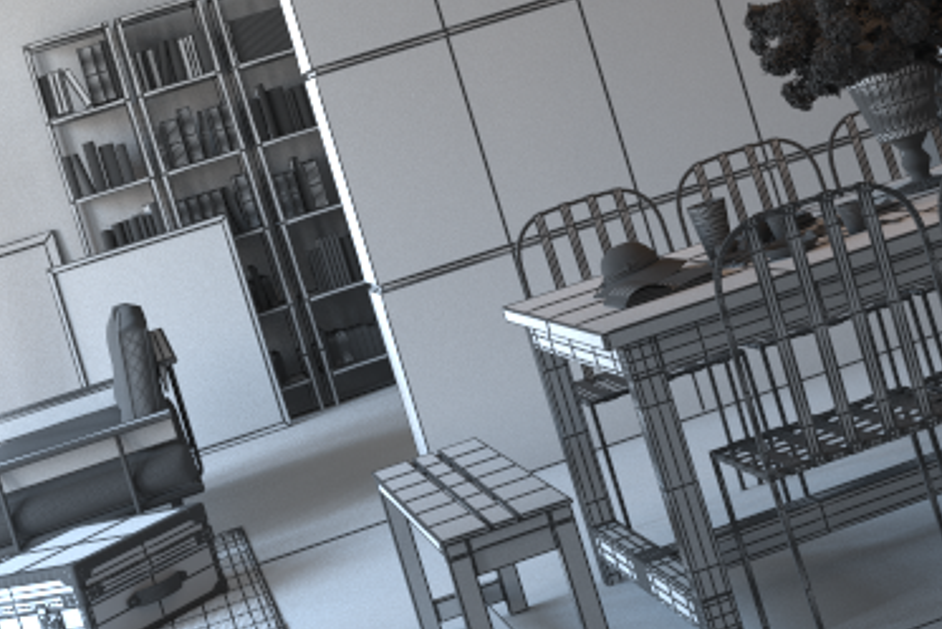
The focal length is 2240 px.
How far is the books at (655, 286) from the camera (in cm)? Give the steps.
Opposite edges: (600, 301), (706, 264)
True span ≈ 26.7 cm
Span in pixels = √((706 − 600)² + (301 − 264)²) = 112 px
Distance from the camera = focal length × true span ÷ span in pixels = 2240 × 26.7 ÷ 112 = 534.0 cm
